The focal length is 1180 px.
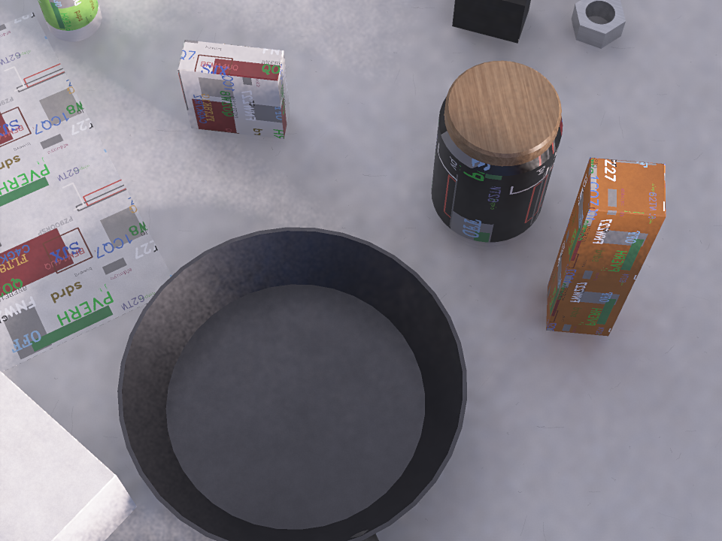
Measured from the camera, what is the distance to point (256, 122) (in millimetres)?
930

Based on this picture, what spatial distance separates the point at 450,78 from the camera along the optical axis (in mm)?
974

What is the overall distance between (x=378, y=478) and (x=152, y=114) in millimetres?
355

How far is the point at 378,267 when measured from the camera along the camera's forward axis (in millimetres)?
859

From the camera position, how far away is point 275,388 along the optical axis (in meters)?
0.850

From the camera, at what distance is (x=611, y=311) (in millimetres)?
832

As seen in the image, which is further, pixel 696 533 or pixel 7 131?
pixel 7 131

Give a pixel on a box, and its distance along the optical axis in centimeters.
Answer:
(235,89), 89.2 centimeters

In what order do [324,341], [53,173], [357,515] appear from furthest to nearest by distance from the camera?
[53,173]
[324,341]
[357,515]

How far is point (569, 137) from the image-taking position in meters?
0.948

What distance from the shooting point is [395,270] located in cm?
85.2

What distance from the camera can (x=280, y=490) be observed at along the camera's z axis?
816 millimetres

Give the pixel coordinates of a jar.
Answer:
(495, 150)

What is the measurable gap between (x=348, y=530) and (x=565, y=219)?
0.303m

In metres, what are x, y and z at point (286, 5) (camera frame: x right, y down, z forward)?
(-0.063, -0.227, 1.007)

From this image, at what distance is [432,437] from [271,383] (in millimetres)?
124

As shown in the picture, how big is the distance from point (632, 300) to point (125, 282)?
1.255 ft

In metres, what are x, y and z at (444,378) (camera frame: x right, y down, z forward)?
(0.059, 0.076, 0.828)

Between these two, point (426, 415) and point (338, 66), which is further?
point (338, 66)
